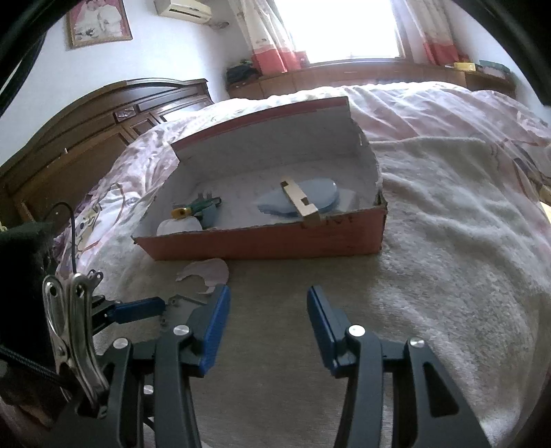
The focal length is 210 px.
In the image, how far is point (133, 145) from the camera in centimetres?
63.0

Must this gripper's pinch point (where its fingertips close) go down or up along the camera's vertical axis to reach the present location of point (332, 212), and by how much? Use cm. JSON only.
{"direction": "up", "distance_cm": 5.7}

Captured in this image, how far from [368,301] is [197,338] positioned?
0.416ft

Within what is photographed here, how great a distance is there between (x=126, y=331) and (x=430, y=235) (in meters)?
0.347

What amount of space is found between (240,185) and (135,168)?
1.617 ft

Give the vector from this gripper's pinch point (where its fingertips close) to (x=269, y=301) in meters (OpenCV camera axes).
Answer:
(0.001, 0.018, 0.043)

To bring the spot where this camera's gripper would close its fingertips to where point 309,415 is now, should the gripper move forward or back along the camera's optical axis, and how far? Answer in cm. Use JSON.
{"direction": "back", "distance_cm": 2.8}

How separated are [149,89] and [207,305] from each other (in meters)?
1.686

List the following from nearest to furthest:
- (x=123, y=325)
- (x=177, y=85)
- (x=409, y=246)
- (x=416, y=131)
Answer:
(x=409, y=246) → (x=123, y=325) → (x=416, y=131) → (x=177, y=85)

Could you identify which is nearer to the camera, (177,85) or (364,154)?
(364,154)

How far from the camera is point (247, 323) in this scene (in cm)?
16.5

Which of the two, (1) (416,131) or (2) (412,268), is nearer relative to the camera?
(2) (412,268)

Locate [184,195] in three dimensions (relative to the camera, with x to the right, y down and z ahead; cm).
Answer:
(-13.9, -6.8, 33.2)

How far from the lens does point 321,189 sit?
0.181 meters

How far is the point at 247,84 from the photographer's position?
1.976 metres

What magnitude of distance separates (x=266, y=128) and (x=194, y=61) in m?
2.152

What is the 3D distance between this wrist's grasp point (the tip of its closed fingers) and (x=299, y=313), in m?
0.044

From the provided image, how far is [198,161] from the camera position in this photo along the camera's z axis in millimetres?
322

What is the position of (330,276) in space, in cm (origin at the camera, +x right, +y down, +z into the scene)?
(5.3, 3.4, 16.9)

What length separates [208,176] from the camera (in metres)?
0.346

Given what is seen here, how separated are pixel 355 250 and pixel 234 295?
114 mm

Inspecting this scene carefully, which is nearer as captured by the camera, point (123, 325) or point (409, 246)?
point (409, 246)

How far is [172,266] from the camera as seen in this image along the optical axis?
242 mm

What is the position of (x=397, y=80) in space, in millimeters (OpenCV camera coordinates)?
(1394, -1648, 1450)

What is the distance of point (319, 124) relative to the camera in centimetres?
23.9

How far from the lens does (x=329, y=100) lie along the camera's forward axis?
0.208m

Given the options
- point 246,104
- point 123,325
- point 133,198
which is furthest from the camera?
point 246,104
